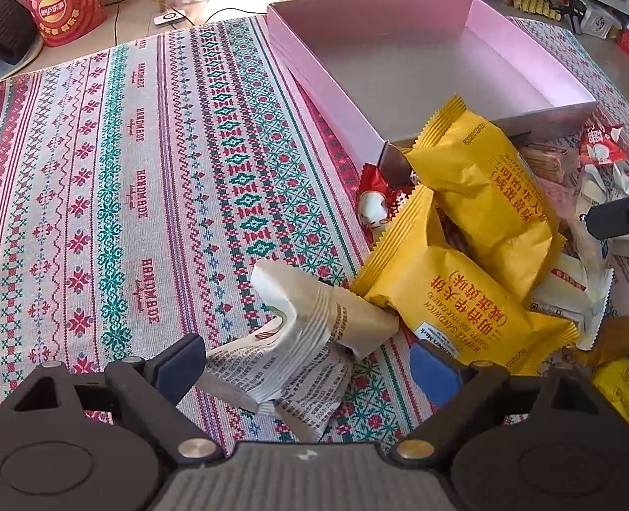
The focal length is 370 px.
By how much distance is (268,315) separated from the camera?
195mm

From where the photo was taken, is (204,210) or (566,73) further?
(566,73)

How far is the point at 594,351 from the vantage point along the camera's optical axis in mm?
167

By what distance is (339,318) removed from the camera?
158 millimetres

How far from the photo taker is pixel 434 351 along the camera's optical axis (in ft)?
0.416

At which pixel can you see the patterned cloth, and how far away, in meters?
[120, 195], 0.223 meters

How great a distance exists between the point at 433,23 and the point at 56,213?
0.416m

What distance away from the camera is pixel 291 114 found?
0.266m

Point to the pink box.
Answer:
(319,61)

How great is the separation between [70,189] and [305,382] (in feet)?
0.702

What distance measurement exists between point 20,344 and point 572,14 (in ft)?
6.660

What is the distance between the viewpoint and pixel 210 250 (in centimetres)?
21.1

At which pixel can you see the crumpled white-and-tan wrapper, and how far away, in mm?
(304, 339), 148 mm

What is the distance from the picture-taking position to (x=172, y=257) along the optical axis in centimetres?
20.8

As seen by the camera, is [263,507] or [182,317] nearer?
[263,507]

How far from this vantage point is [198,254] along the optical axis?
0.210 metres

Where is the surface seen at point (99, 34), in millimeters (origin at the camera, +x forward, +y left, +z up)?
(866, 674, 697)

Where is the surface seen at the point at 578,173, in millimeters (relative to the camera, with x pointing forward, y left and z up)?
(225, -202, 63)

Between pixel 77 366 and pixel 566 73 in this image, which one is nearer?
pixel 77 366
